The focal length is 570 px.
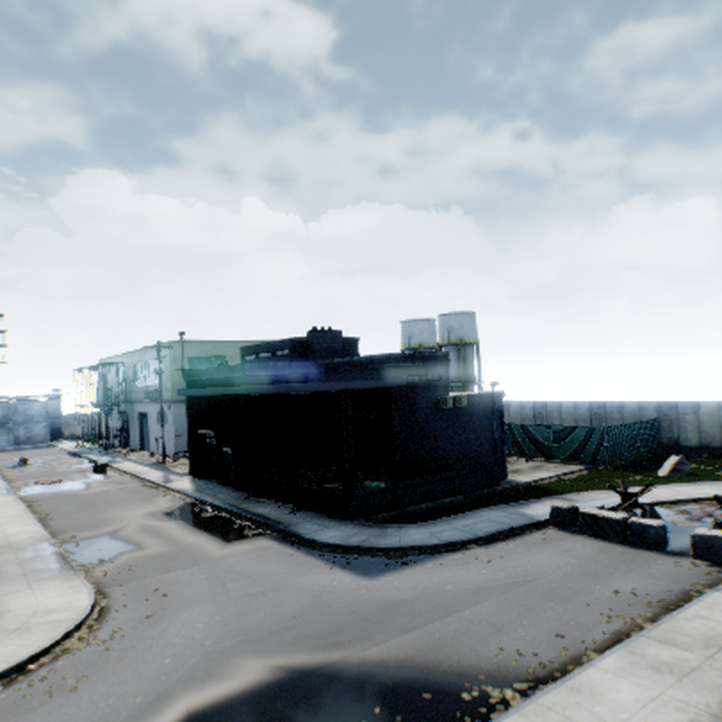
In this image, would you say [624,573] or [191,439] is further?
[191,439]

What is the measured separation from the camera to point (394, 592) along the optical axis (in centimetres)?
1619

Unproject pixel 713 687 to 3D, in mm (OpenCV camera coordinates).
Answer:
(6441, 6006, 10318)

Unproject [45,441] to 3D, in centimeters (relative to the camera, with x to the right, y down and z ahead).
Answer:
(-4057, 1066, 7274)

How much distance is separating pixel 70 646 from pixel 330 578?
7.30m

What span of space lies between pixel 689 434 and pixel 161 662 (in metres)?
34.6

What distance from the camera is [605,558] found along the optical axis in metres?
18.2

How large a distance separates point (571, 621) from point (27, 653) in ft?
42.4

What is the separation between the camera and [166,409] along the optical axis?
49393 millimetres

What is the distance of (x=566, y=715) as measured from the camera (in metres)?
9.67

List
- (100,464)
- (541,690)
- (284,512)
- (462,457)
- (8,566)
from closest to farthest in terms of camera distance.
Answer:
(541,690), (8,566), (284,512), (462,457), (100,464)

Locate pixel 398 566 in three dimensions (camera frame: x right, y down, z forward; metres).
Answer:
(1.22, 6.79, 18.50)

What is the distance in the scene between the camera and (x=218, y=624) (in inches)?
575

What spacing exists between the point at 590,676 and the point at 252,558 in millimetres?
12417

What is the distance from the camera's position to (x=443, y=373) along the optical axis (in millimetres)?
29228

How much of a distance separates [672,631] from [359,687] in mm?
7079

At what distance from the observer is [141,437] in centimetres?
5670

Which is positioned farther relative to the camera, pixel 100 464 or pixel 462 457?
pixel 100 464

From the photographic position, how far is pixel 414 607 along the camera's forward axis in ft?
49.6

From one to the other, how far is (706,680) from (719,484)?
20.1 meters

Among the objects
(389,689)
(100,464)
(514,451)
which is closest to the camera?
(389,689)

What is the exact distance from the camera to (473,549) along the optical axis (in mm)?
19792
